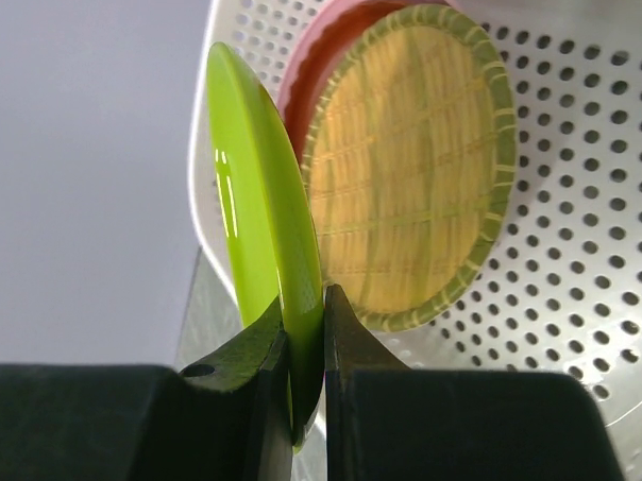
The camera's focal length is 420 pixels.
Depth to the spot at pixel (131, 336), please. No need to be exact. 25 inches
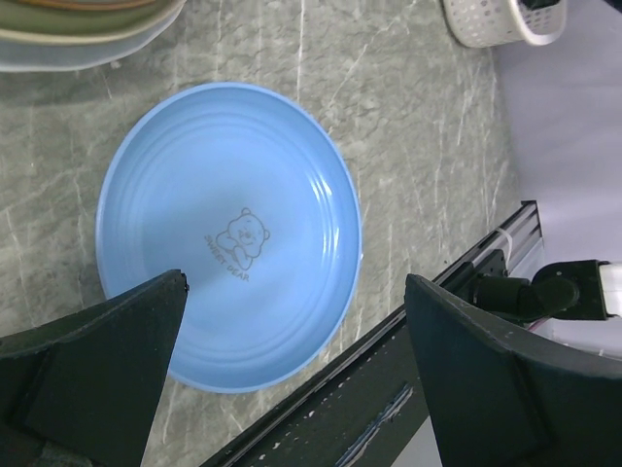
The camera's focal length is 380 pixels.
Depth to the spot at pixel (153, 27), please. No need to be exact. 7 inches
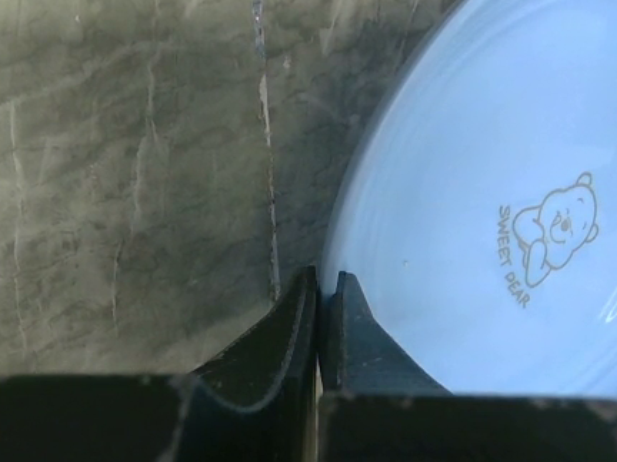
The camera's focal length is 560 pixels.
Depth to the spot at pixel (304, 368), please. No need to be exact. 3 inches
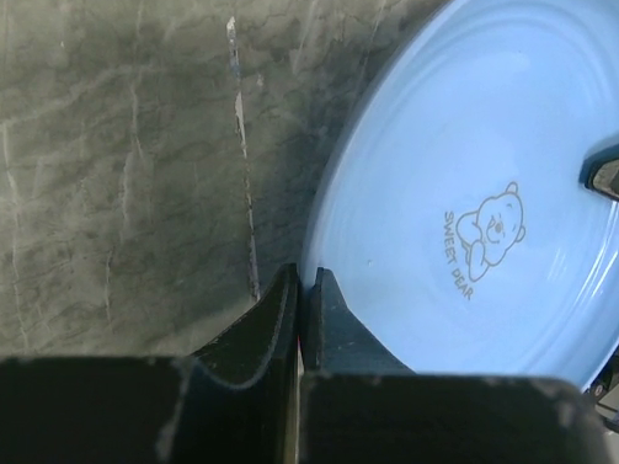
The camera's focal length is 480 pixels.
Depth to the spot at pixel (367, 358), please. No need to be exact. 3 inches
